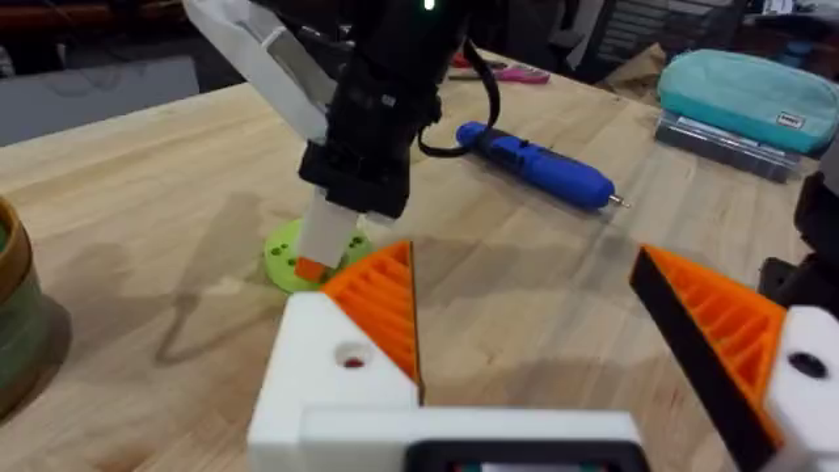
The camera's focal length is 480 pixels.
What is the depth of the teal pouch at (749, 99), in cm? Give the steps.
Actual size ≈ 11.2 cm
Edge pixels: (739, 133), (762, 59)
Apparent size = √((762 − 739)² + (133 − 59)²) = 77 px
Distance from the camera = focal length × actual size / apparent size = 480 × 11.2 / 77 = 69.8 cm
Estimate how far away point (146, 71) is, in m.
1.41
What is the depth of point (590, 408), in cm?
33.8
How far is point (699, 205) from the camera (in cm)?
59.4
